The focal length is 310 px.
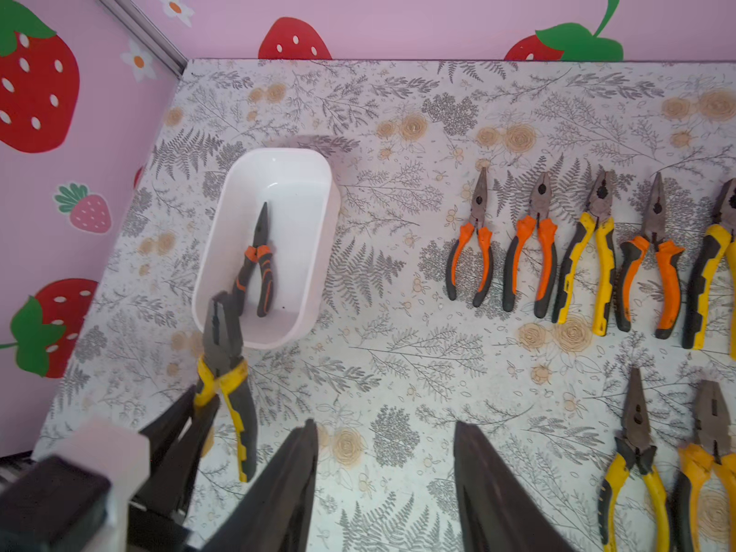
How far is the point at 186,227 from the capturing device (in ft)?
1.787

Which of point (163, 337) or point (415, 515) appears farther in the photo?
point (163, 337)

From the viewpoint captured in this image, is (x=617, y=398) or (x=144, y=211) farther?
(x=144, y=211)

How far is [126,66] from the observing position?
593 millimetres

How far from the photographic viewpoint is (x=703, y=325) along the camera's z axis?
0.955 ft

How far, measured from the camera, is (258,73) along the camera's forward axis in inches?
23.01

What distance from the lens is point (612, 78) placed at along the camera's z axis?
394 mm

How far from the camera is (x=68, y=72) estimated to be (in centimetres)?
52.5

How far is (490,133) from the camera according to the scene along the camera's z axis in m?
0.424

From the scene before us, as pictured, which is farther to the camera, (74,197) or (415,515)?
(74,197)

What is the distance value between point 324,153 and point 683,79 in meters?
0.482

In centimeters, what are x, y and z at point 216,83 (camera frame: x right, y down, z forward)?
(-29.3, -35.0, 61.1)

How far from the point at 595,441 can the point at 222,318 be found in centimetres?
36.9

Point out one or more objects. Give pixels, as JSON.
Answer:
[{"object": "small orange-handled needle-nose pliers", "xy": [255, 268]}]

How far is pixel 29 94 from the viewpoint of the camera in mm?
490

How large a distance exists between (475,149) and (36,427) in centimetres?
86.0

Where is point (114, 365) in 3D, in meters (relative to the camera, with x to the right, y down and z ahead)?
(-0.407, 0.134, 0.520)

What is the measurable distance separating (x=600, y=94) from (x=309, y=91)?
1.446ft
